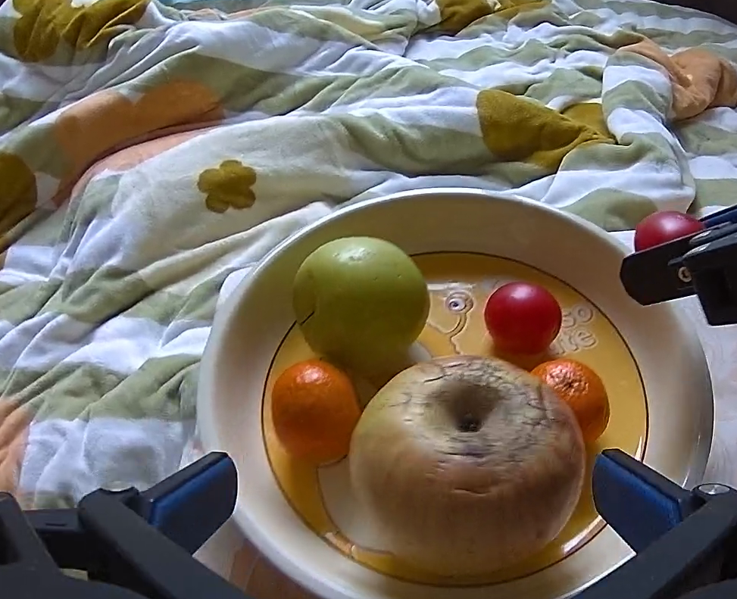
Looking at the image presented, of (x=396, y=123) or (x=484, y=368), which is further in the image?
(x=396, y=123)

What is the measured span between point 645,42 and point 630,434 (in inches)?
31.93

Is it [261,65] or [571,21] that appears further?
[571,21]

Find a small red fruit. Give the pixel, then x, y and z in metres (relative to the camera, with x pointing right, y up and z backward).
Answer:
(522, 317), at (0.061, -0.007, -0.219)

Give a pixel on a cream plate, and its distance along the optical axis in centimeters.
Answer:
(679, 360), 19.8 centimeters

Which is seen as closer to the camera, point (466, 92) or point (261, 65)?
point (466, 92)

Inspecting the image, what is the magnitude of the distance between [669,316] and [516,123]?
45.8 cm

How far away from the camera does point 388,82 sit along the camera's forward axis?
27.72 inches

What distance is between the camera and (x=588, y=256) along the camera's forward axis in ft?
0.795

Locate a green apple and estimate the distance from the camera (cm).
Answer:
(361, 300), 20.8 cm

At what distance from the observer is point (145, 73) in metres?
0.672

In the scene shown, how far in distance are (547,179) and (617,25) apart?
19.99 inches

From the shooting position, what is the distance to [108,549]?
0.079 meters

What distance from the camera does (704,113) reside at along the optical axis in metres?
0.709

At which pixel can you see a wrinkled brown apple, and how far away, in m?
[467, 466], 0.141 m

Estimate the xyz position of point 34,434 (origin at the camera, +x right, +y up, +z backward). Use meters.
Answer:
(-0.309, -0.118, -0.442)

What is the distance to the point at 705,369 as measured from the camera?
18.6cm

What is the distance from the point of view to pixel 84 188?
635 millimetres

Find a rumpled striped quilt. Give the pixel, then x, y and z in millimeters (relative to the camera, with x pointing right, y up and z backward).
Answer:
[263, 141], at (-120, 178, -613)

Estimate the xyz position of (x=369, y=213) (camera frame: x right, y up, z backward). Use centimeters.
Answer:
(0.0, 4.0, -26.2)

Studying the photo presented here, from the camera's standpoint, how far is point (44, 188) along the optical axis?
2.181 ft

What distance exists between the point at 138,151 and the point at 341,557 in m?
0.603
